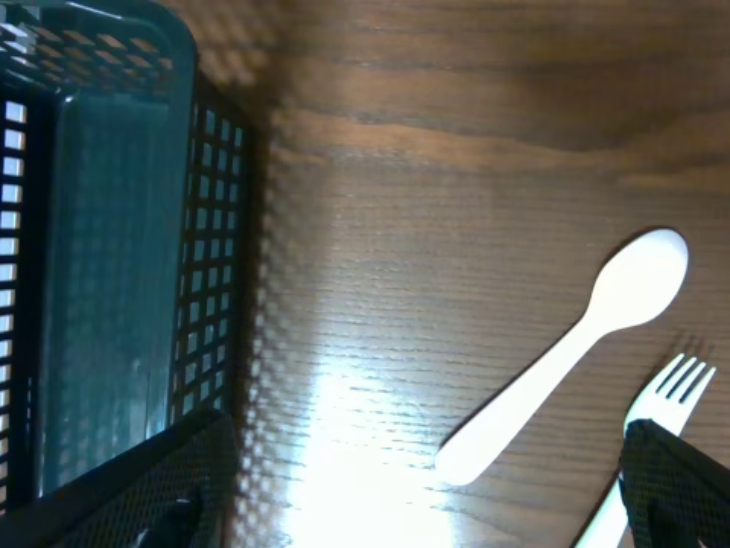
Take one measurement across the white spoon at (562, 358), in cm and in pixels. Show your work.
Actual size ≈ 16.2 cm
Endpoints: (443, 478), (682, 239)
Size in the image = √((682 - 443)² + (478 - 239)²) = 338 px
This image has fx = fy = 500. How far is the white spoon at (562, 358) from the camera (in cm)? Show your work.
Depth = focal length × actual size / size in the image = 500 × 16.2 / 338 = 24.0 cm
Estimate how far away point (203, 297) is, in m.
0.200
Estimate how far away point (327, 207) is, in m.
0.240
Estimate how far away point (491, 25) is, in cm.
22.8
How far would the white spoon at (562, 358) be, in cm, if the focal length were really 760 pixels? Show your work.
Depth = focal length × actual size / size in the image = 760 × 16.2 / 338 = 36.4 cm
